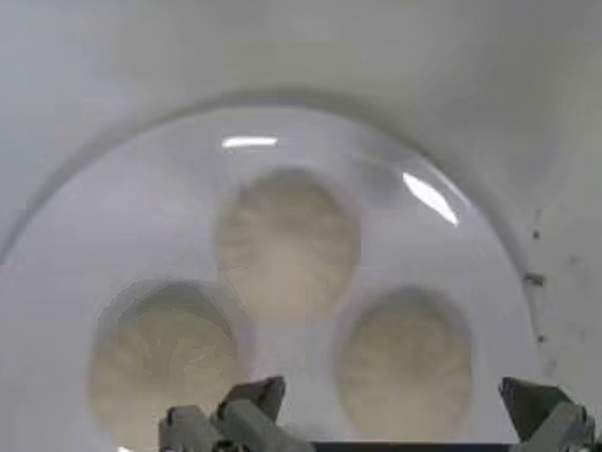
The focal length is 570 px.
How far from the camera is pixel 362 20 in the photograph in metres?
0.356

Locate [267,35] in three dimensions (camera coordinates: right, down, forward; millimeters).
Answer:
(-18, -114, 353)

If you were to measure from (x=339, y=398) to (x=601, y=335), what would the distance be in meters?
0.173

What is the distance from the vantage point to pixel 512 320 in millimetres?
328

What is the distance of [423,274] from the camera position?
33.5cm

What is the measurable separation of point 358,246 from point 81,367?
0.168 m

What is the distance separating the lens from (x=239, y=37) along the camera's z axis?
13.88 inches

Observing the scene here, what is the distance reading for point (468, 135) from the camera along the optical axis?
35.2 cm

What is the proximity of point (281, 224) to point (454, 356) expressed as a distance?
5.09 inches

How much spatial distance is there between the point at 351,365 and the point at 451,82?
0.607 ft

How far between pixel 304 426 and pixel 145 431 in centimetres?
8.8

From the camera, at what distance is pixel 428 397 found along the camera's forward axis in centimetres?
33.0

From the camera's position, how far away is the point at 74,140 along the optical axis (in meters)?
0.345

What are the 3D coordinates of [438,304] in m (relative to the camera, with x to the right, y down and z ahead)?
(0.083, 0.047, 0.334)

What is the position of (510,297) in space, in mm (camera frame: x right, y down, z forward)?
(126, 43, 329)

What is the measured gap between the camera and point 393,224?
33.7cm

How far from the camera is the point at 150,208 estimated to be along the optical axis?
0.332 metres

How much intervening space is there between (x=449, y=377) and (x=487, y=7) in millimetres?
233
